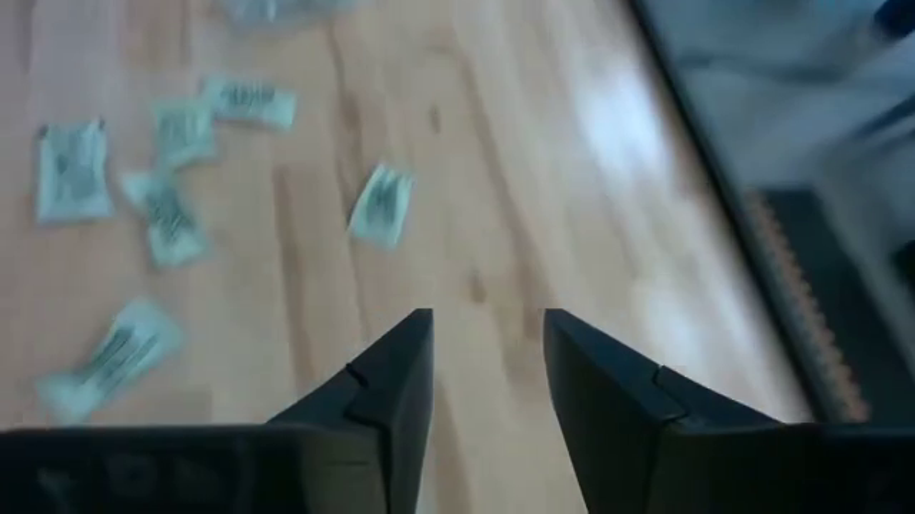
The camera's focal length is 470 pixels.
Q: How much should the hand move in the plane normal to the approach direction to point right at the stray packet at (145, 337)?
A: Left: 0.175 metres, down: 0.071 metres.
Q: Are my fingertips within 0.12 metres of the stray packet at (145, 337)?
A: Nope.
